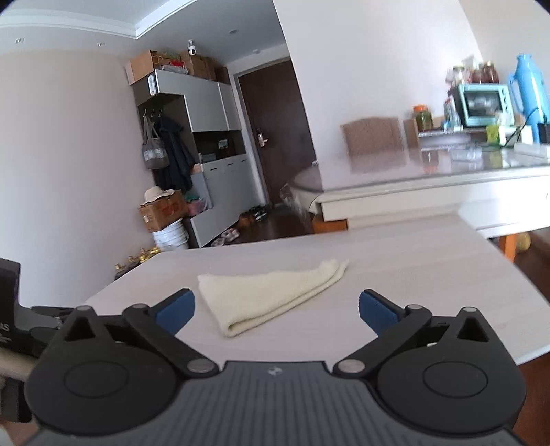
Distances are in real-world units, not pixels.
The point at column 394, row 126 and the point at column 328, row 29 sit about 0.95 m from each other.
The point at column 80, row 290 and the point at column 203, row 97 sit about 2.40 m from each other.
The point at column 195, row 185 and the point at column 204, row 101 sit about 1.05 m from each other.
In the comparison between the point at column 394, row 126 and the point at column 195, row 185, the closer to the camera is the point at column 394, row 126.
